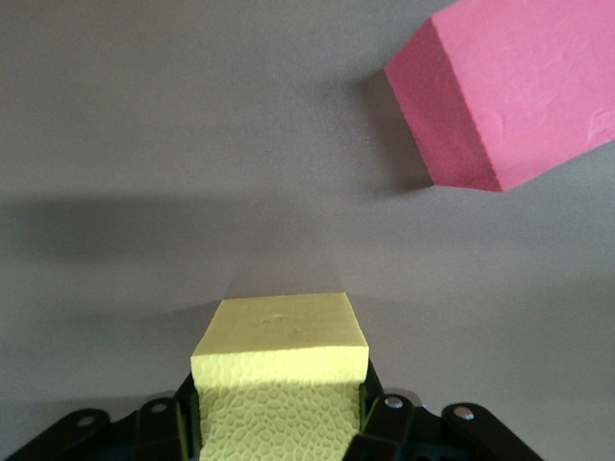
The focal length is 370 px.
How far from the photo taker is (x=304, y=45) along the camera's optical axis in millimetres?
163

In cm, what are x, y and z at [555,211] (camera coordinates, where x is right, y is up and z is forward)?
(12.0, 1.0, 17.9)

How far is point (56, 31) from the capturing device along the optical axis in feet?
0.521

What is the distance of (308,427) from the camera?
12.6 cm

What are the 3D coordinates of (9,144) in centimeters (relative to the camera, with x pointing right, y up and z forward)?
(-13.6, 4.0, 16.6)

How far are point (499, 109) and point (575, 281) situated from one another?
0.402 ft

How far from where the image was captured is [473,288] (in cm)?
18.4

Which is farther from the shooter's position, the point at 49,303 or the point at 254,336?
the point at 49,303

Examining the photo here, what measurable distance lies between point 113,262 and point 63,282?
27 mm

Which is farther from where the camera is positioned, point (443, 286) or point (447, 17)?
point (443, 286)

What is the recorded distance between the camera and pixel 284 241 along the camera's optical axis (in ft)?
0.582

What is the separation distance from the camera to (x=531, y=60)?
110mm

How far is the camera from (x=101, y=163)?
0.169m

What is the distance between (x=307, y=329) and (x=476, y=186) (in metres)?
0.080

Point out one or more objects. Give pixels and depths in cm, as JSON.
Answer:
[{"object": "yellow block", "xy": [280, 371], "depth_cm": 12.4}]

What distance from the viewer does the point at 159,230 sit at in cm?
17.5

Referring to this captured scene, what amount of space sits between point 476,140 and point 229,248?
11.5 centimetres

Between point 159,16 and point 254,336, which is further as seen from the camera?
point 159,16
